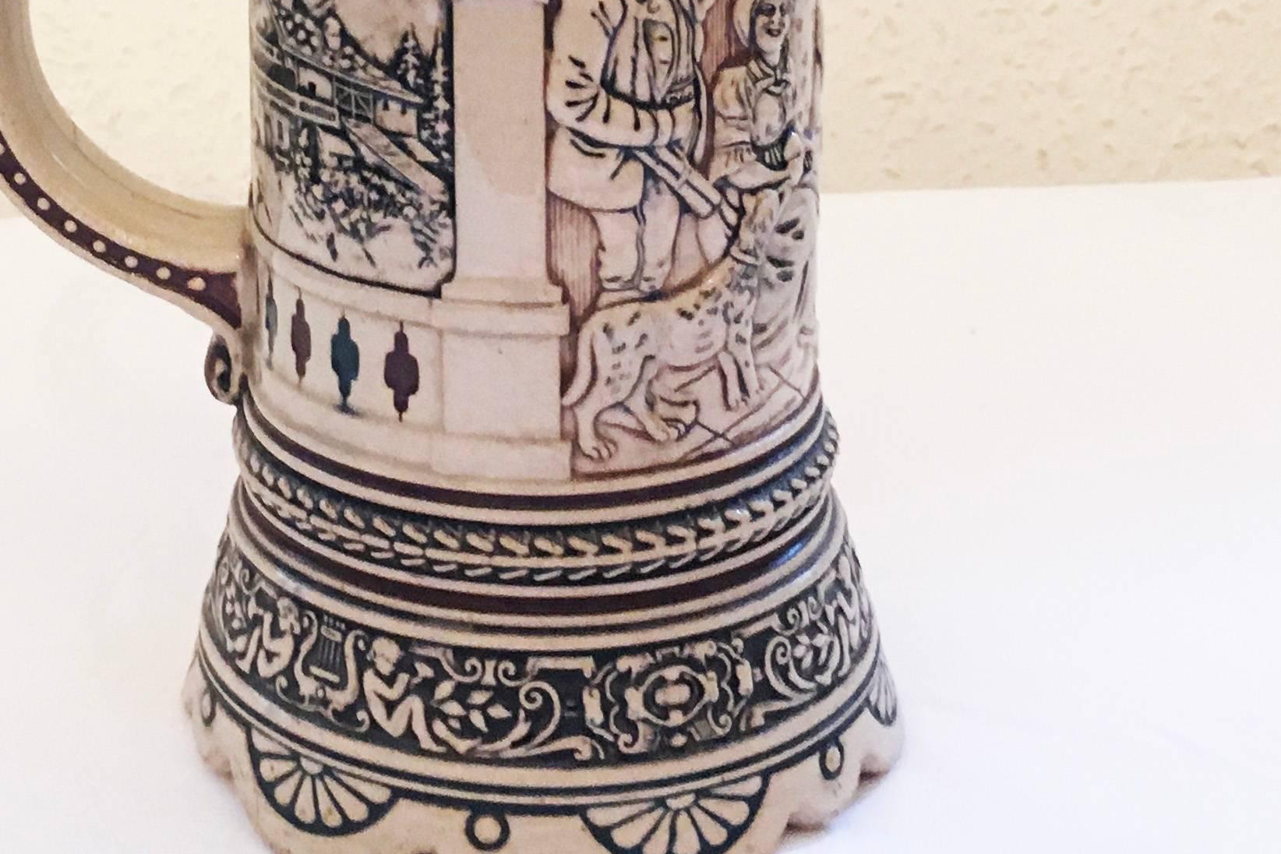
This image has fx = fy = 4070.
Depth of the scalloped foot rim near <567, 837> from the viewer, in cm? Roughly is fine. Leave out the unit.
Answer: 59
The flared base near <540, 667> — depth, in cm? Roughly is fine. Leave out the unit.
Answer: 59
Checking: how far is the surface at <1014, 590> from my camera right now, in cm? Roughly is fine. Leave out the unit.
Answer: 67
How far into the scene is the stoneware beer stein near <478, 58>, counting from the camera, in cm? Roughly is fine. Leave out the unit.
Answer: 57
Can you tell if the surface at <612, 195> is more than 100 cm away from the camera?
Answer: No
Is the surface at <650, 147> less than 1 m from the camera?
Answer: Yes
